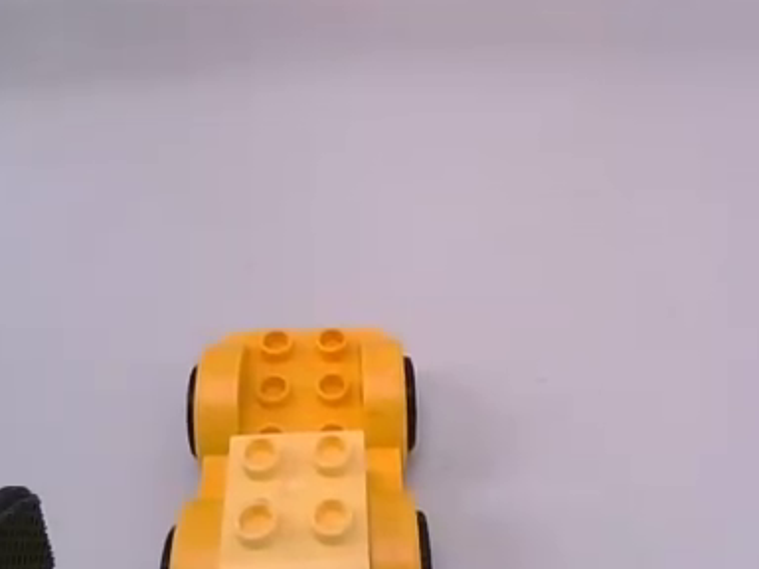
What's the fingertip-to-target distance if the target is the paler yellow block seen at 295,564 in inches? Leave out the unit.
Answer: 3.2
